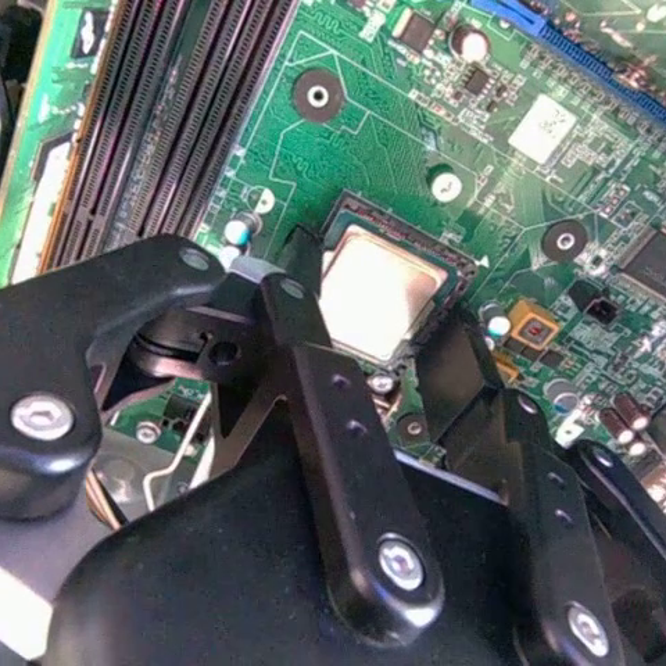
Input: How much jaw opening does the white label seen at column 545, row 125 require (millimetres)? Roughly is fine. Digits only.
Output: 11
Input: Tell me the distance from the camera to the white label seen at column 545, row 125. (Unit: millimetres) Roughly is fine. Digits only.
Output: 133
